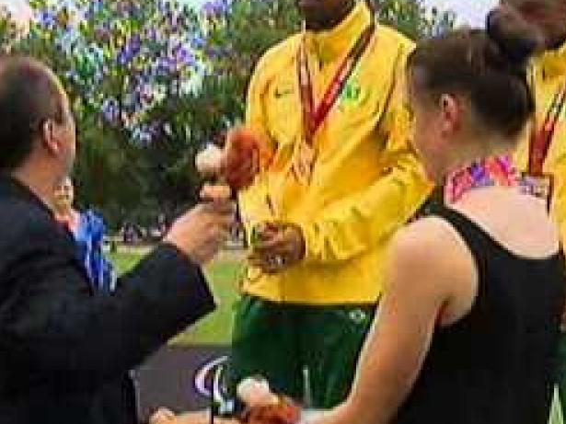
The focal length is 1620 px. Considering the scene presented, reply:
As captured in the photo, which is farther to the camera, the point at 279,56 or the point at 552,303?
the point at 279,56

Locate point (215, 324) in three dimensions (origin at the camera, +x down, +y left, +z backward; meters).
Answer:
(0.28, 0.17, -4.04)

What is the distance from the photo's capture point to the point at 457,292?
5.64 ft

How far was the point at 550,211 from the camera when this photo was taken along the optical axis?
2.81 m

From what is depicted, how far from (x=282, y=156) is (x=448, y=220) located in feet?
3.76

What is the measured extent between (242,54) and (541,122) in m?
0.78

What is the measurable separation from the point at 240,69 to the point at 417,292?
1.75m

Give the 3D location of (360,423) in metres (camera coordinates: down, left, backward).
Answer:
(0.23, -0.09, -1.79)

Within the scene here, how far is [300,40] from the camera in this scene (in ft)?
9.64

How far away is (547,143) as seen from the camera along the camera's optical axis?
2.85 meters

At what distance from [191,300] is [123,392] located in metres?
0.21

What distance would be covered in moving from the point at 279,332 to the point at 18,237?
1.13 meters

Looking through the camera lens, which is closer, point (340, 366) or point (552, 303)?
point (552, 303)

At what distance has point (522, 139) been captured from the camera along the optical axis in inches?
72.5

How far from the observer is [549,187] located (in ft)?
9.18

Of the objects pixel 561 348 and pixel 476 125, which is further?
pixel 561 348

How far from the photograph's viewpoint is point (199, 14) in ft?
10.9

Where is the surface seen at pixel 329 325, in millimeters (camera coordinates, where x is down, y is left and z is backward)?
(197, -82, -2826)

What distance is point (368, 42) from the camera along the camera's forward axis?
2859 millimetres

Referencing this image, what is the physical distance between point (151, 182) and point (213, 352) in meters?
0.85

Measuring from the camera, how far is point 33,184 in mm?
1881
